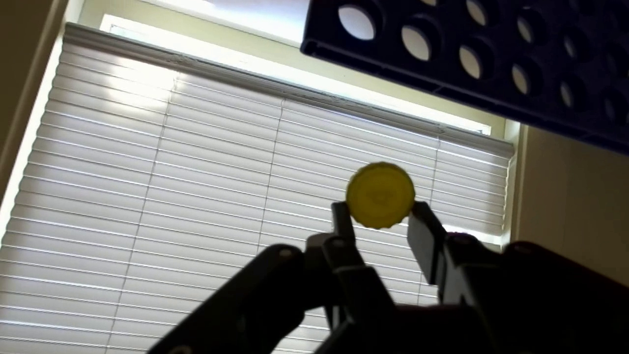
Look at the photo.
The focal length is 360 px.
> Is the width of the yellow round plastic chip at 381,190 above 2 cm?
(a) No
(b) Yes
b
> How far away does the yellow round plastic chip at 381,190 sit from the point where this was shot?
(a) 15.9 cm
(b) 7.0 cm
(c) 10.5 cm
a
